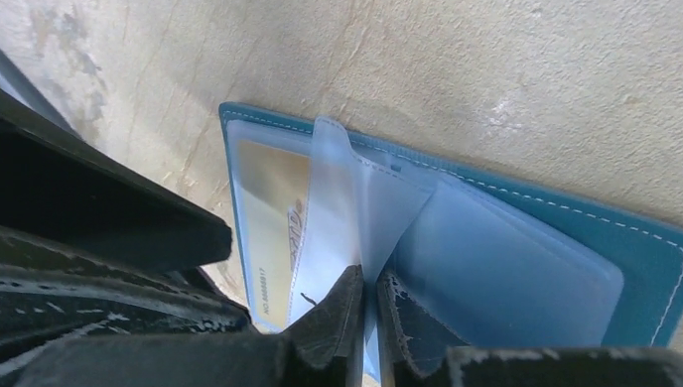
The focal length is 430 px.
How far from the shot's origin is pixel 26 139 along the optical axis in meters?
0.110

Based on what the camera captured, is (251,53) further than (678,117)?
Yes

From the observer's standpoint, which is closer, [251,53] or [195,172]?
[251,53]

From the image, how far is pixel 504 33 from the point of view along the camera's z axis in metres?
0.098

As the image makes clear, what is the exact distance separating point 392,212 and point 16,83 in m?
0.321

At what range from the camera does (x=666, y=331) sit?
0.308 ft

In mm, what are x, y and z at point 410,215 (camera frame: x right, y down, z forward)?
(20, 7, 124)

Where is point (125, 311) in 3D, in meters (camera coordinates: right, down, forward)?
(-0.046, 0.025, 0.095)

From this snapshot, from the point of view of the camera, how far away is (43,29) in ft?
0.873

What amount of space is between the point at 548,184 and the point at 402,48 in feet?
0.173

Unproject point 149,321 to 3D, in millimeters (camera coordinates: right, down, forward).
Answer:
(-43, 29, 101)

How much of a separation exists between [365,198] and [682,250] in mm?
81

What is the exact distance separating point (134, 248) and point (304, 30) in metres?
0.084

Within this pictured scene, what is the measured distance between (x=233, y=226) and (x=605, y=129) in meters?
0.163

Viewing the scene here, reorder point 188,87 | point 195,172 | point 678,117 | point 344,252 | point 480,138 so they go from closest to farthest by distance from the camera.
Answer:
point 678,117
point 480,138
point 344,252
point 188,87
point 195,172

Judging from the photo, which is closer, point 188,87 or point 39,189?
point 39,189

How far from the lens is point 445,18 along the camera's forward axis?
0.106 meters

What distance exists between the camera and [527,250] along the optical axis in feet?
0.342

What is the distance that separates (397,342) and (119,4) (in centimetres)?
20.1

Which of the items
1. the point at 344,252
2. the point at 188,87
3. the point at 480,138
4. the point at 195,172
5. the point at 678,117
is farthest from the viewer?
the point at 195,172

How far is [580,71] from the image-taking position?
0.295ft

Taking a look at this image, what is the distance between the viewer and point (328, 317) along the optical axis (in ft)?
0.303

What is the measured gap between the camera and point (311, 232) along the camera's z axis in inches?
6.15
